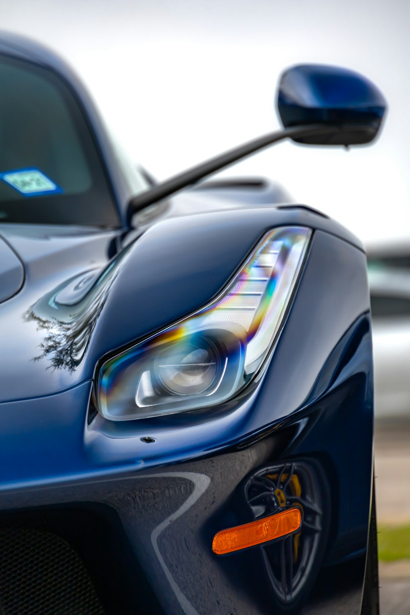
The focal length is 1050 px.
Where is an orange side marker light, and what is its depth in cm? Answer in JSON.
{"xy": [257, 532], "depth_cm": 142.3}
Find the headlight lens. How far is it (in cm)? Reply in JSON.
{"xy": [208, 339], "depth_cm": 156.6}
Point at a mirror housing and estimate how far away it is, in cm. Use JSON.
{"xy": [330, 103], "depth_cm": 228.4}
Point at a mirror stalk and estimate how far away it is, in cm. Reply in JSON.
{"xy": [227, 160], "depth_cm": 232.3}
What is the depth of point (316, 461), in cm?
146.7
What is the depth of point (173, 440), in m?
1.421
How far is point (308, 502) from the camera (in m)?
1.459
